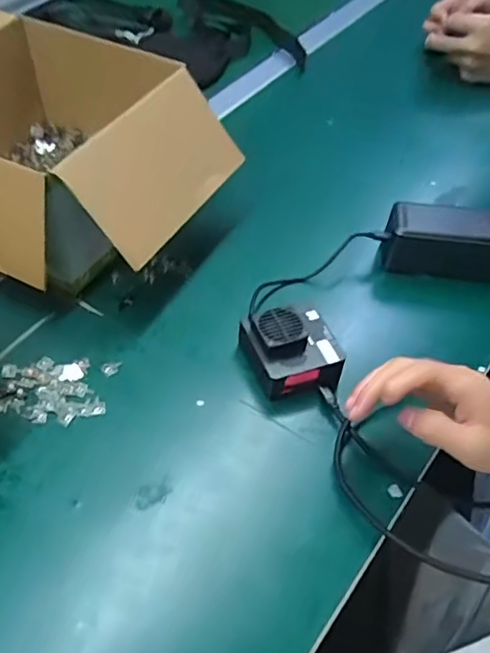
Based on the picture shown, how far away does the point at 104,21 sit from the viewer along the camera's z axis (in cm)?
97.9

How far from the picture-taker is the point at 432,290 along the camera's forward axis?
0.612 m

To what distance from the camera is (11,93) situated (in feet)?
2.255

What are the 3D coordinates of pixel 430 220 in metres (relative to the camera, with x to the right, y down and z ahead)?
(0.182, -0.099, 0.593)

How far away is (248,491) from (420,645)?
250 mm

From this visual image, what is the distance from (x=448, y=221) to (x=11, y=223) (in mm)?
419

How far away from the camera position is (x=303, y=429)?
1.561 feet

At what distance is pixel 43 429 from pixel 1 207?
0.669 feet

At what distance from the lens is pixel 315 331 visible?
508 mm

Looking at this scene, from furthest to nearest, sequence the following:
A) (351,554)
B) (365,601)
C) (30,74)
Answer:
(30,74) → (365,601) → (351,554)

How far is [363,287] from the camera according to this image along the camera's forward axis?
61.4cm

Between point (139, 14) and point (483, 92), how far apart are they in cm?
54.5

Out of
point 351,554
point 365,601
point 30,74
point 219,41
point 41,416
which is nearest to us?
point 351,554

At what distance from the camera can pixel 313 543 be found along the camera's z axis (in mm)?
419

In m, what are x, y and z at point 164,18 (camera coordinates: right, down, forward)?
(-0.125, -0.450, 0.921)

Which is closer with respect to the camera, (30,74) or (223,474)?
(223,474)

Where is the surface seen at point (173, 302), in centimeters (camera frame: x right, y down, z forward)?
(-7.4, -2.2, 57.8)

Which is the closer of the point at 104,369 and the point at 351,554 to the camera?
the point at 351,554

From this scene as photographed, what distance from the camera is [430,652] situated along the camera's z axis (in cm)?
49.9

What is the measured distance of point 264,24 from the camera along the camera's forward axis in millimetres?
953

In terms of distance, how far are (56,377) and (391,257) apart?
359 mm

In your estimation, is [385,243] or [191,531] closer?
[191,531]

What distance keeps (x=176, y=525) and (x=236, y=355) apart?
184 mm
